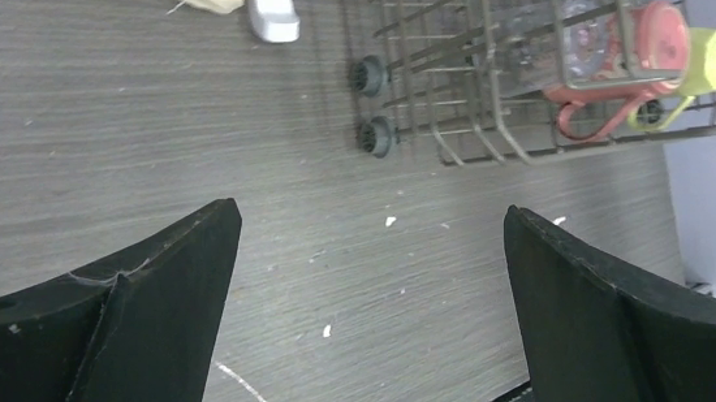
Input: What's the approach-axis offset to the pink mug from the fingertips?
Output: 11.3 in.
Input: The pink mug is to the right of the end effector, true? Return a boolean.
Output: True
